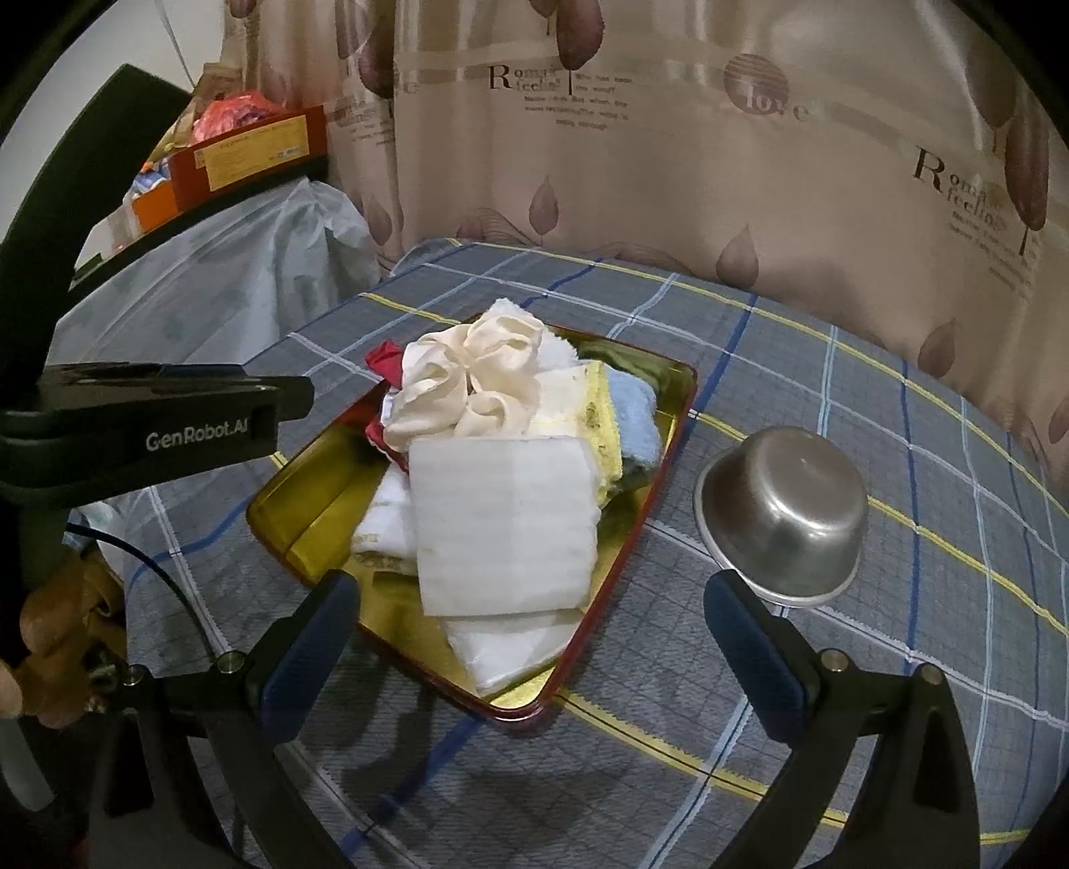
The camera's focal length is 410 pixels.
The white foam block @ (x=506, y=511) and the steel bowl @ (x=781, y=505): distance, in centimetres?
14.5
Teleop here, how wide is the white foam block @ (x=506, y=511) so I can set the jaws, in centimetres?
7.0
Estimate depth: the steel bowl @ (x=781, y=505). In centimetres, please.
18.8
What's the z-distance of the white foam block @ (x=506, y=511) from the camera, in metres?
0.155
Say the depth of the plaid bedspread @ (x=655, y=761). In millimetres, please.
138
